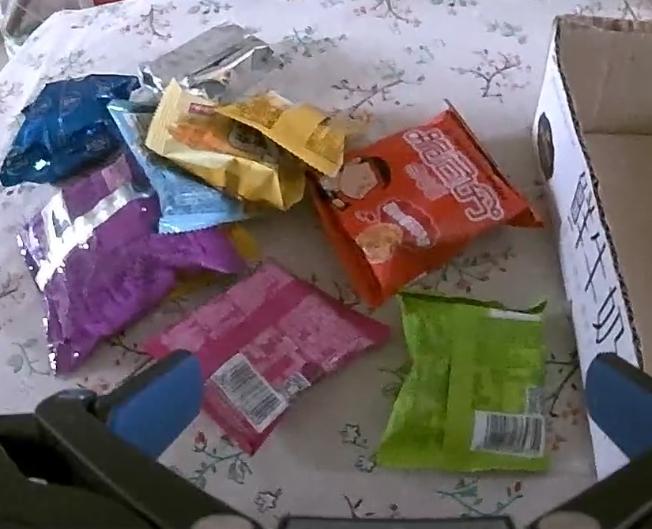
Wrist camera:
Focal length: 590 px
[request] Looking at this photo, is the point at (84, 135) farther from the camera than the point at (421, 334)? Answer yes or no.
[reply] yes
[request] Say whether the point at (352, 65) sits closer to the lens than the point at (526, 177) does. Answer yes or no.
[reply] no
[request] How long would a straight line from the point at (526, 177) to the point at (322, 140) be (centimeters)? Reply in plain English.
[reply] ~11.9 cm
[request] Please compare the point at (515, 386) and the point at (341, 286) and say which is nearer to the camera. Reply in plain English.
[reply] The point at (515, 386), I think.
